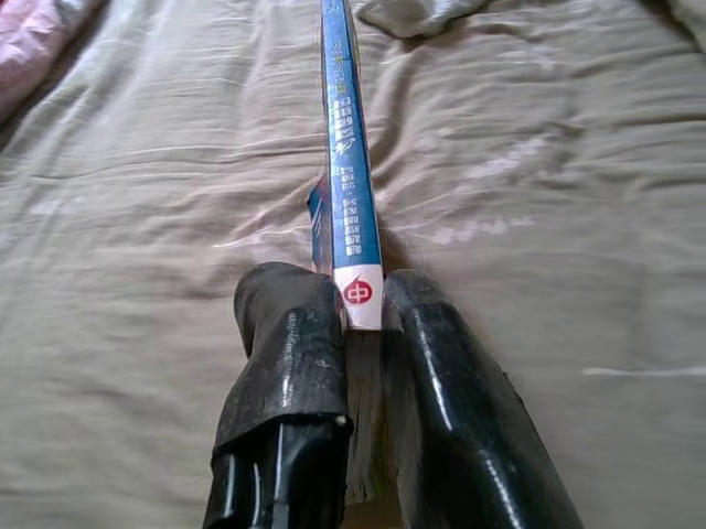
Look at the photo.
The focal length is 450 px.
1. Where along the depth axis is the spot at pixel (106, 272), counting from the camera? Answer in inches.
Looks like 13.2 inches.
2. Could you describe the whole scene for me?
Two shiny black gripper fingers reach in from the bottom, one on each side of a book with a blue and white spine. The book stands on its edge on a wrinkled beige cloth. A bit of pink fabric shows in the top left corner, and some greyish fabric lies near the top.
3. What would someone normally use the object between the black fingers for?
It is a book, so it is normally used for reading.
4. For this image, determine the depth of the thin book at (351, 209). Answer in inches.
I'd estimate 4.6 inches.
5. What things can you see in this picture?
I can see two black gripper fingers, a book with a spine, a wrinkled beige cloth, some pink fabric in one corner and a bit of greyish fabric near the top.
6. Of the spot at pixel (39, 96) and the spot at pixel (202, 435), which lies nearer to the camera?
Should be the spot at pixel (202, 435).
7. What depth would a depth sensor at the camera report for the spot at pixel (631, 388)? Answer in inches.
8.5 inches.
